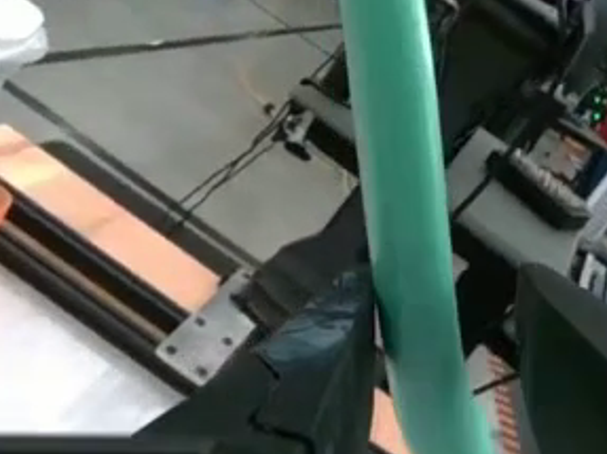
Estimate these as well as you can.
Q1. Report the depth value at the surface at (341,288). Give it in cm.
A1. 9.6cm.

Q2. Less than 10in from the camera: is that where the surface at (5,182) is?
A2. No.

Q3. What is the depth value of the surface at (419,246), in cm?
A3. 9.6cm.

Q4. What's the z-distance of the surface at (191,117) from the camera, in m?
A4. 3.258m.

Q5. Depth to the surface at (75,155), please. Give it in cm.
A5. 247.6cm.

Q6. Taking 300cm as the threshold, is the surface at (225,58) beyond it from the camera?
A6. Yes.

